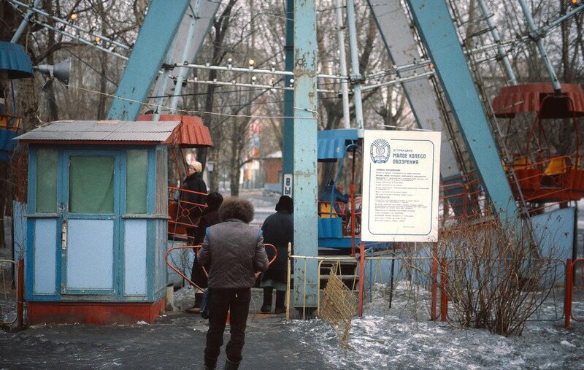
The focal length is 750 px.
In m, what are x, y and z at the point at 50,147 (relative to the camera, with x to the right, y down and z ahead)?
(-3.44, -0.53, 10.72)

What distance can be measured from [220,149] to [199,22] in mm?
31073

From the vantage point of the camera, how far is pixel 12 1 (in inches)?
658

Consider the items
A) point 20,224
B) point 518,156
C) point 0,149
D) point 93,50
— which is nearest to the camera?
point 20,224

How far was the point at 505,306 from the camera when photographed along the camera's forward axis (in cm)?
1019

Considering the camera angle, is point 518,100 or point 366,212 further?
point 518,100

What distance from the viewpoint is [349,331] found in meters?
9.74

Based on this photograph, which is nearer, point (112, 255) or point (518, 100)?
point (112, 255)

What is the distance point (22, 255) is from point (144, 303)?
2261 mm

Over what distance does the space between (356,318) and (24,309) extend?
4.79m

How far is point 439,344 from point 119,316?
450 cm

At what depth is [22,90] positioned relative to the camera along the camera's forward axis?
19859 mm

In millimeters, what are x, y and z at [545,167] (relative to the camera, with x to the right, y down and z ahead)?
(6746, -466, 19969)

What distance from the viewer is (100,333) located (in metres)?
10.1

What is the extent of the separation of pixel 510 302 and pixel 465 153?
41.5 feet

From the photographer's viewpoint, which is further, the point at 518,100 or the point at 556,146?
the point at 556,146

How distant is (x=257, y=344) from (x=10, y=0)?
11256 mm

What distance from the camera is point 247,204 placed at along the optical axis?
8016mm

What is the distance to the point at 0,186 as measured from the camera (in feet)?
67.9

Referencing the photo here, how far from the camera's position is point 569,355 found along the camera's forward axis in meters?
9.70

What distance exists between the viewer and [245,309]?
304 inches

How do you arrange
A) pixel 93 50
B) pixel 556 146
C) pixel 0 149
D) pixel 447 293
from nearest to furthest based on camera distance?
pixel 447 293
pixel 0 149
pixel 556 146
pixel 93 50

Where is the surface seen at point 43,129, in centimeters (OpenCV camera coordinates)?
(-360, -80, 1088)
